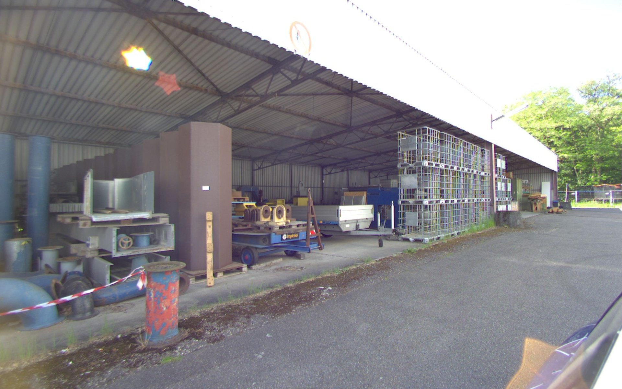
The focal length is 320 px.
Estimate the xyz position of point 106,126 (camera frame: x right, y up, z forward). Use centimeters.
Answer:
(-848, 260, 1361)

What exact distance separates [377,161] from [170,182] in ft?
81.3

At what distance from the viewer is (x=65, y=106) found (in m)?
11.4

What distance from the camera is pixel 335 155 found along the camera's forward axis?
974 inches

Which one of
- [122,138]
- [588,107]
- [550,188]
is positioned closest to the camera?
[122,138]

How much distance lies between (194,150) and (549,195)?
3563 centimetres

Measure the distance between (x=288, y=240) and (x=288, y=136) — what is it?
1184cm

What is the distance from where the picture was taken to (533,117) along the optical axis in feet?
140

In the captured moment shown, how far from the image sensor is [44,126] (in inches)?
523

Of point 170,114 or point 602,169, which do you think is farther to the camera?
point 602,169

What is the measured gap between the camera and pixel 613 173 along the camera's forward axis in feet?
158

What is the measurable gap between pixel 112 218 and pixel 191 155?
1.64 metres

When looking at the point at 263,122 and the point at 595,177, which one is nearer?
the point at 263,122

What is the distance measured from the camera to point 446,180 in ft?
41.4

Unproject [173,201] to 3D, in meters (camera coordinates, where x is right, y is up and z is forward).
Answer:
(-2.64, -0.21, 6.34)

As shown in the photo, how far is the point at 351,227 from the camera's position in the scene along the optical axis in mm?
9474

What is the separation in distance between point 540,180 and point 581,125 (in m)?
24.7

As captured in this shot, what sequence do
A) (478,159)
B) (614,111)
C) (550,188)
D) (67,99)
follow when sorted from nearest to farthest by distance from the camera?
(67,99) < (478,159) < (550,188) < (614,111)

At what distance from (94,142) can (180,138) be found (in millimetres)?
12894

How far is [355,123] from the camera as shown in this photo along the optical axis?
664 inches

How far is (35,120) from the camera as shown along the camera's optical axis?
12.5 meters

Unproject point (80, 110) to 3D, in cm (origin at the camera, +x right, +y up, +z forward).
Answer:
(-837, 284, 1189)

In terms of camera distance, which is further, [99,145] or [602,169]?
[602,169]
